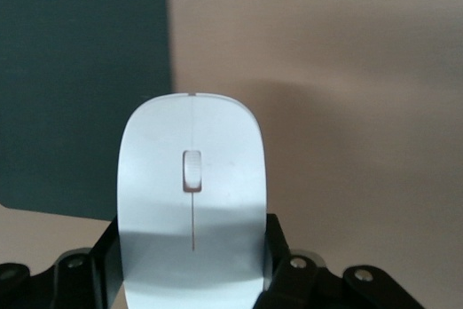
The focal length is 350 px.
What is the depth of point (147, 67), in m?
0.22
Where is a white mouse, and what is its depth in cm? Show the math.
Pixel: (192, 170)
Endpoints: (118, 206), (265, 206)
Size in the image = 265 - 118 = 147 px
Physical size ≈ 5.7 cm
Depth = focal length · physical size / size in the image = 350 · 5.7 / 147 = 13.6 cm
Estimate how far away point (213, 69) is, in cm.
20.8
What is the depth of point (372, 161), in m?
0.21
